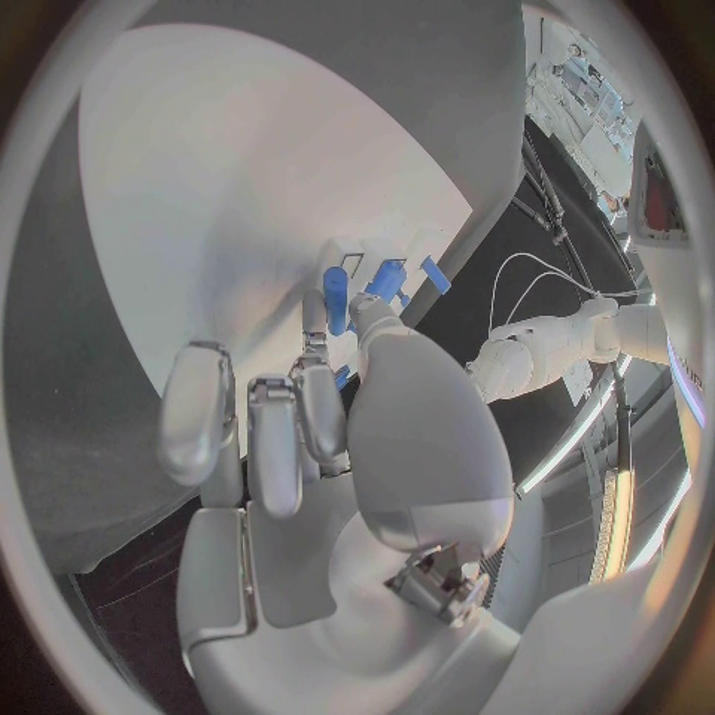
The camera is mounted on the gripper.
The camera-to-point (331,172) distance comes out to 7.7 centimeters.
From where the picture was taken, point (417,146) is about 9.5 centimeters away.
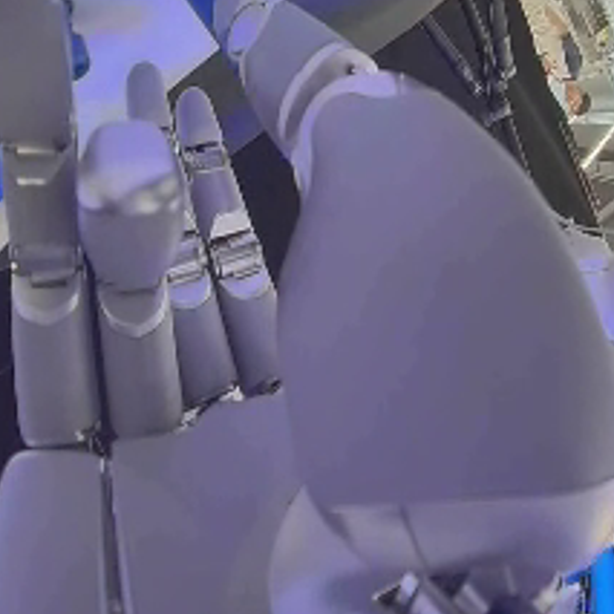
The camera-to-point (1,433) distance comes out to 69.9 centimeters.
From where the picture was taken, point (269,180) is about 66.6 centimeters away.
